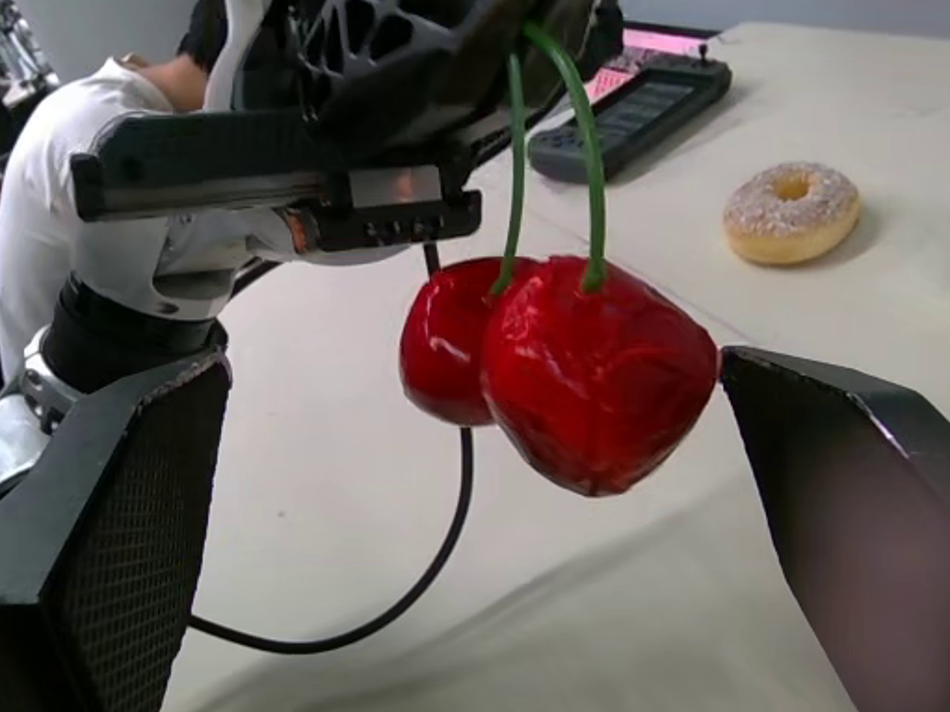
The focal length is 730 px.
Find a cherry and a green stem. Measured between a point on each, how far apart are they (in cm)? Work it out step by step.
Cherry: pixel (599, 376), depth ≈ 7.7 cm
Green stem: pixel (593, 277), depth ≈ 8.3 cm
Difference across the image ≈ 1.1 cm
Depth difference = 8.3 - 7.7 = 0.6 cm
Total distance = √(difference across the image² + depth difference²) = √(1.1² + 0.6²) = 1.3 cm
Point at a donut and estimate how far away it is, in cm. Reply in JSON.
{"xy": [796, 209], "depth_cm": 44.9}
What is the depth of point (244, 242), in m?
0.251
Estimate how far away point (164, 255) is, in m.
0.251
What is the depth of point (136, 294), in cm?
25.9
